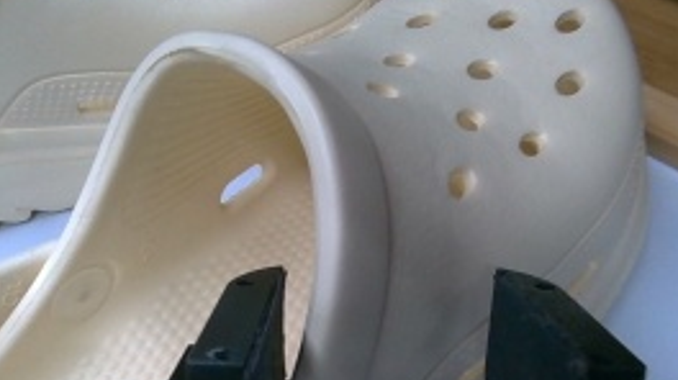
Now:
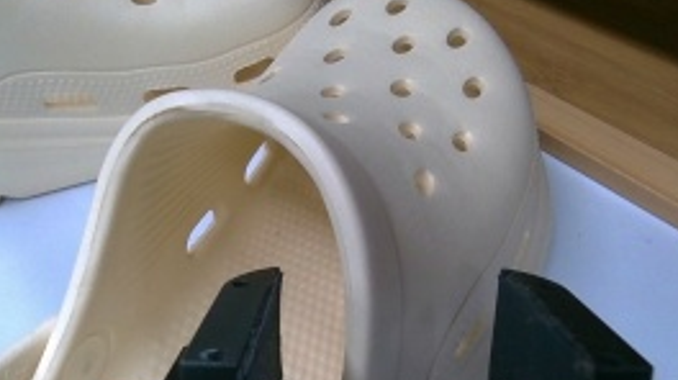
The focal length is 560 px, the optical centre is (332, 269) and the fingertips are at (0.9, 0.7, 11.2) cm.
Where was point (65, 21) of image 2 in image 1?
[99, 16]
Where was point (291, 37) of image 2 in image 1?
[356, 18]
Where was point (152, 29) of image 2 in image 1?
[196, 21]
